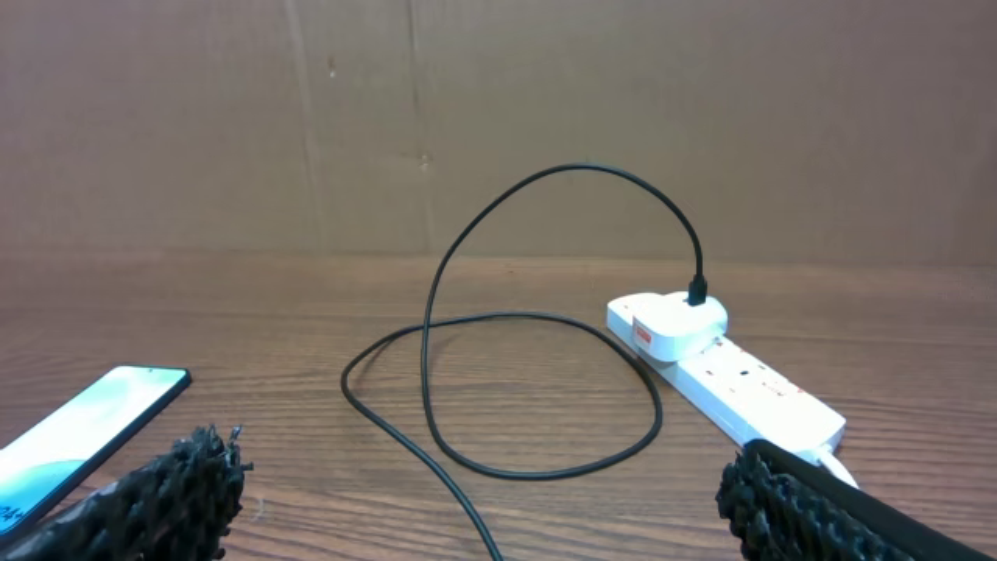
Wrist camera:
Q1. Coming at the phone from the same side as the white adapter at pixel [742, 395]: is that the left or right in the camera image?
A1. right

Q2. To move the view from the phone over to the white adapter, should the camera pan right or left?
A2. right

